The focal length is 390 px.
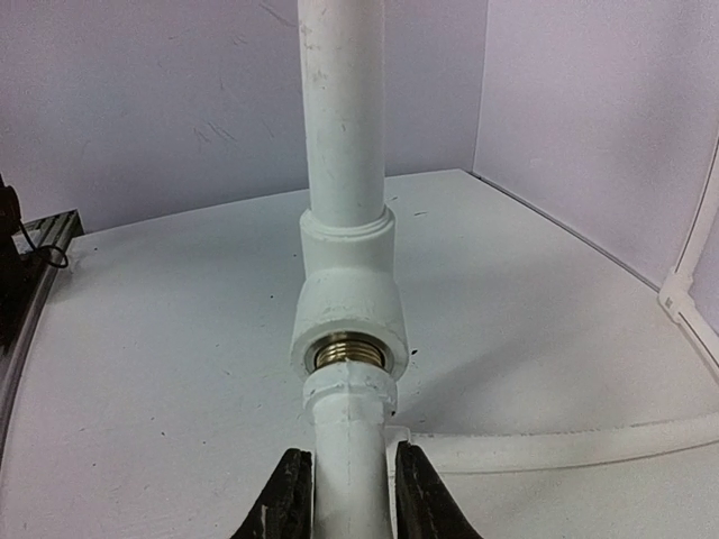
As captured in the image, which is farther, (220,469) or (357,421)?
(220,469)

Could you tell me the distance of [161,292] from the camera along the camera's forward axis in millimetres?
388

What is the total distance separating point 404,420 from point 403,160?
52.5 centimetres

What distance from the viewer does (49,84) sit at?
0.399 m

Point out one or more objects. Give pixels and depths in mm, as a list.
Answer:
- lowest T-fitting (349, 314): 116 mm
- white faucet (355, 449): 88 mm

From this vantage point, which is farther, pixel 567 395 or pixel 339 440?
pixel 567 395

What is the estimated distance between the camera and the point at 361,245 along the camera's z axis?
0.131m

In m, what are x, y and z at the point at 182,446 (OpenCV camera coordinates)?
(-0.119, 0.124, 0.236)

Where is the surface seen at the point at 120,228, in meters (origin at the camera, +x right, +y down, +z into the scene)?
(-0.354, -0.064, 0.521)

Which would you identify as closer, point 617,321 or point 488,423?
point 488,423

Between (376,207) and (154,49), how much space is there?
1.681 ft

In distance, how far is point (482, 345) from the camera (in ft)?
1.065

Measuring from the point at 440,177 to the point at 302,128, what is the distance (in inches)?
10.30

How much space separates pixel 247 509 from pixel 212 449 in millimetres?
53

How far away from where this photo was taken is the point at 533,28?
50.7 cm

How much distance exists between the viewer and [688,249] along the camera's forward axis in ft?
1.093

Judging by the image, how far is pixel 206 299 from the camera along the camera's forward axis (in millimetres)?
379

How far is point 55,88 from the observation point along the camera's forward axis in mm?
405
